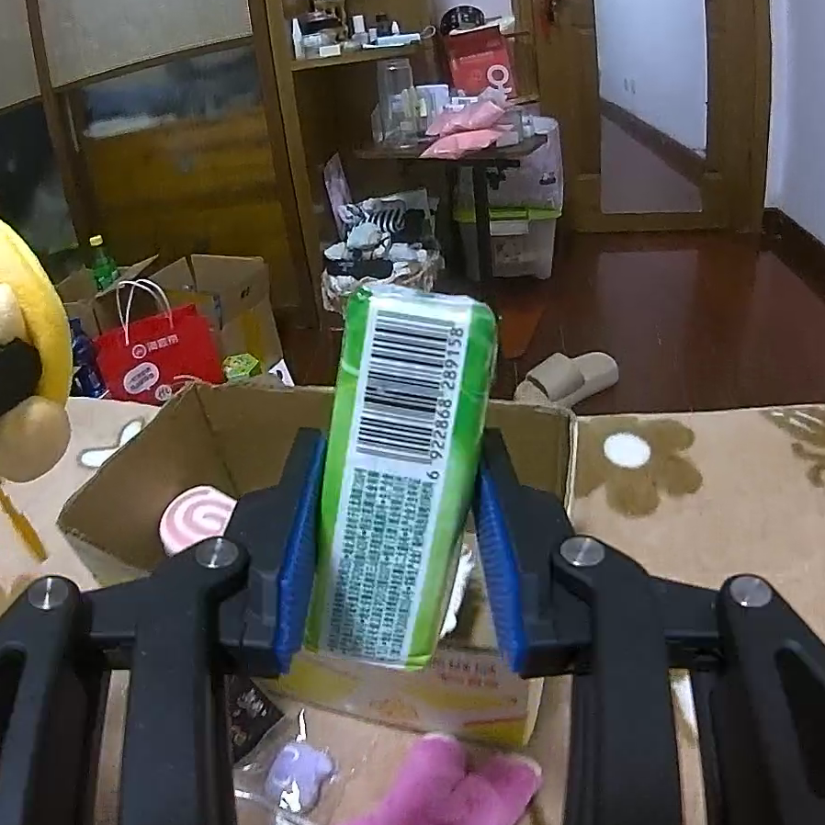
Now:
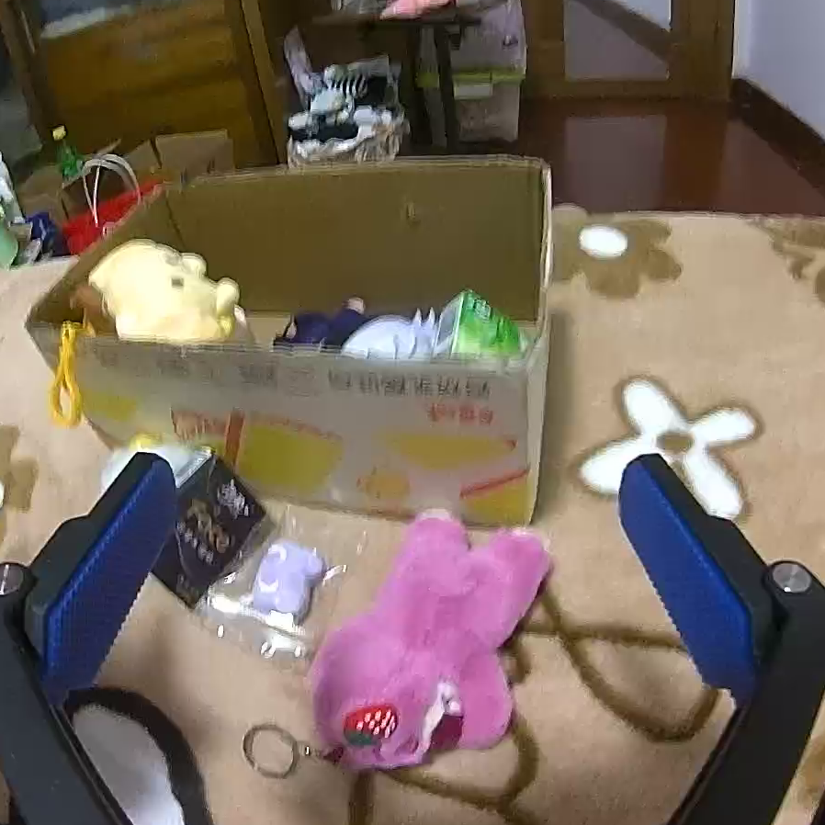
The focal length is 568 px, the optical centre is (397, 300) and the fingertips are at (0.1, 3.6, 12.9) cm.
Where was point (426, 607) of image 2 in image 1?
out of view
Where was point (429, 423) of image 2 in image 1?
[439, 682]
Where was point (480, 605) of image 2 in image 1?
out of view
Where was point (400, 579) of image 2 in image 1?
[402, 798]
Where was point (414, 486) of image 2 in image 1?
[423, 714]
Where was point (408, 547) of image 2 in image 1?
[411, 766]
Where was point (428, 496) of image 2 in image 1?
[435, 722]
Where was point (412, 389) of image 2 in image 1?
[425, 662]
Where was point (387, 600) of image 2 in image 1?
[389, 815]
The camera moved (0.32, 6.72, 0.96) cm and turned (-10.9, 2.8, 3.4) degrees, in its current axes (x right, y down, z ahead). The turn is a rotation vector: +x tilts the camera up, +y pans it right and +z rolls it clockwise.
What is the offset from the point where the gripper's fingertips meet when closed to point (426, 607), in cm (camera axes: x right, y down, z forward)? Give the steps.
Match in image 1: out of view, so can't triangulate
Estimated depth: about 18.0 cm
Right of the camera: about 1.0 cm
Down from the camera: about 10.8 cm
From the fingertips = (right, down, depth) - fingertips = (1.0, 10.8, 18.0) - (0.1, 3.6, 12.9) = (0.9, 7.2, 5.1) cm
If I closed now, would that point be between the fingertips? no
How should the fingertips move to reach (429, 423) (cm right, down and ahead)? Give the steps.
Match in image 1: (439, 682)
Lens distortion: too large to triangulate
Estimated depth: about 20.1 cm
Right of the camera = (x - centre x) * depth / focal length = (429 - 397) * 20.1 / 568 = 1.1 cm
Down from the camera = (y - centre y) * depth / focal length = (423 - 300) * 20.1 / 568 = 4.4 cm
From the fingertips = (right, down, depth) - fingertips = (1.1, 4.4, 20.1) - (0.1, 3.6, 12.9) = (1.0, 0.8, 7.2) cm
If I closed now, would that point be between the fingertips? no
